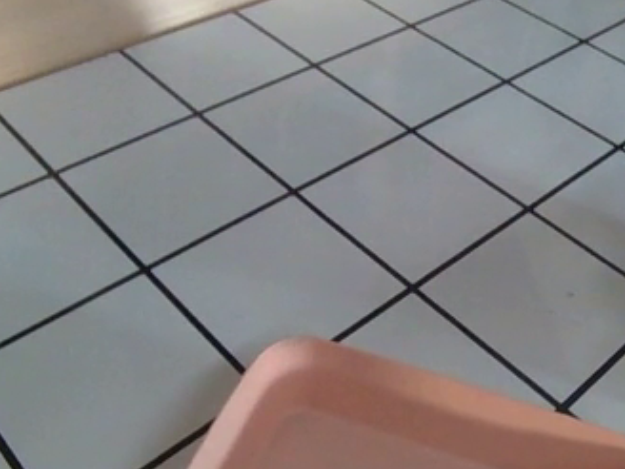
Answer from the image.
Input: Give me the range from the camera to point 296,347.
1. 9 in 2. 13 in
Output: 2
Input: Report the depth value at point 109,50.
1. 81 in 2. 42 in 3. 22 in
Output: 3
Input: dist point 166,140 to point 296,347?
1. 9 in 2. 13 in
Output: 1
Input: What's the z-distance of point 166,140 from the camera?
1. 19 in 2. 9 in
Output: 1
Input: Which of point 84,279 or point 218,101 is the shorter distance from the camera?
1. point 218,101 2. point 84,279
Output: 2
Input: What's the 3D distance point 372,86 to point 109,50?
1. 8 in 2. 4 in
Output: 1
